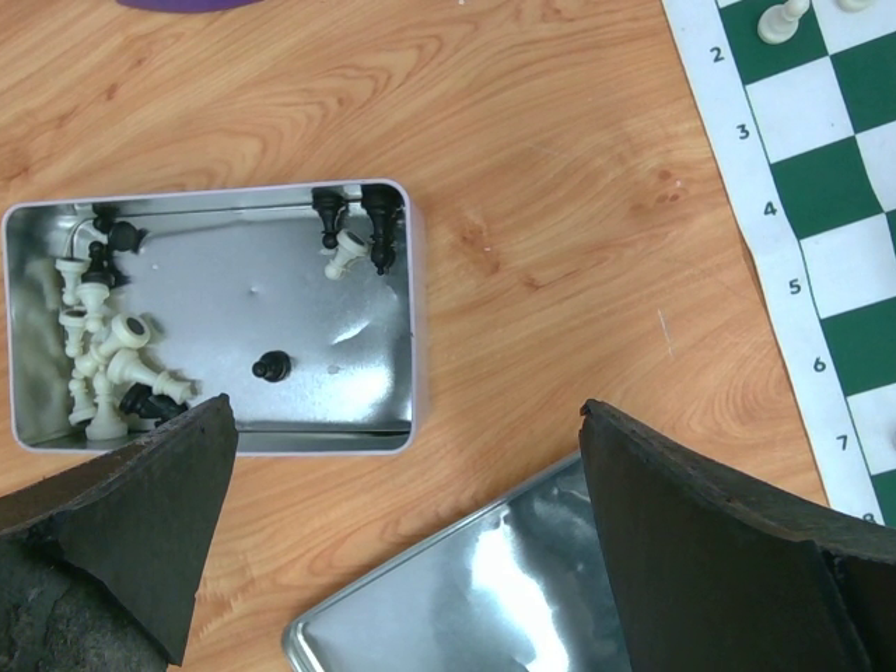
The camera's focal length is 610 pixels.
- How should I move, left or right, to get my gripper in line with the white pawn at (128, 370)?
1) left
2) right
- 1) left
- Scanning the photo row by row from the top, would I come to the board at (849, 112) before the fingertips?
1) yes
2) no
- 1) yes
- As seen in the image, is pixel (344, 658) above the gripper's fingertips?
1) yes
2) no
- 2) no
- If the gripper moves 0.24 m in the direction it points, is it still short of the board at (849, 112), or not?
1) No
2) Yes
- 1) No
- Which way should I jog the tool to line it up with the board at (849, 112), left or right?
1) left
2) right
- 2) right
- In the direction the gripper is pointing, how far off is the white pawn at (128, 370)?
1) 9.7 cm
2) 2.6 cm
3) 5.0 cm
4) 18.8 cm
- 1) 9.7 cm
